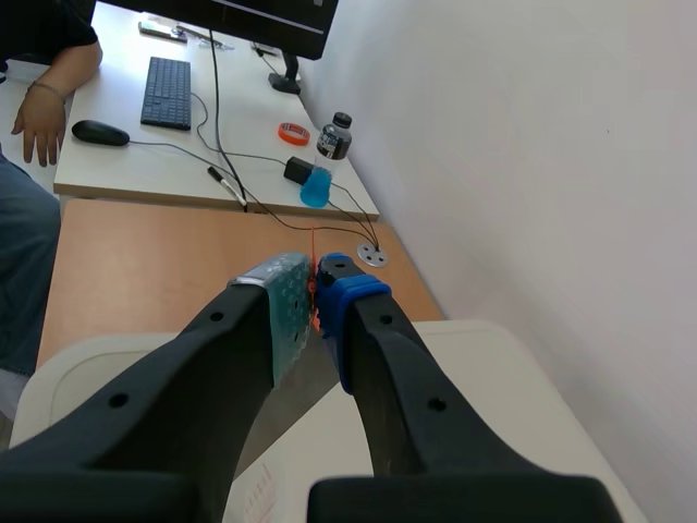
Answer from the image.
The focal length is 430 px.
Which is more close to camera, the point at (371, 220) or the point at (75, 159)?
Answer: The point at (75, 159).
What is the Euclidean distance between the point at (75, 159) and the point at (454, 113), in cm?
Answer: 77.1 cm.
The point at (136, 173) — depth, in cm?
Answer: 86.6 cm.
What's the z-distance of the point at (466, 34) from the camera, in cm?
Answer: 85.9 cm.
